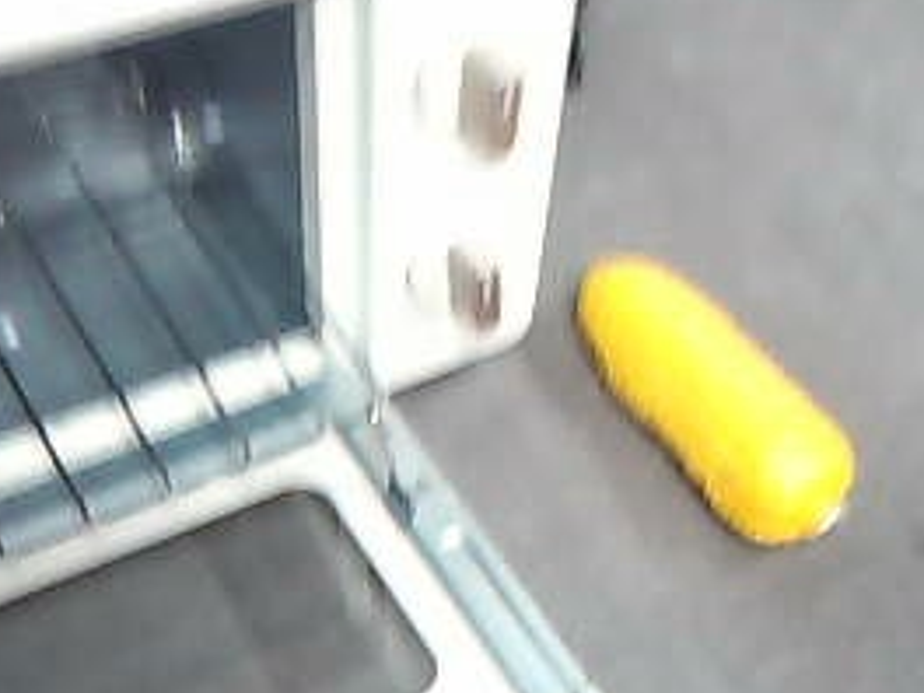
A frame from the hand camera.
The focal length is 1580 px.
Q: How broad is the small bumpy yellow fruit located at [768, 460] in centimeters?
A: ~4.8 centimeters
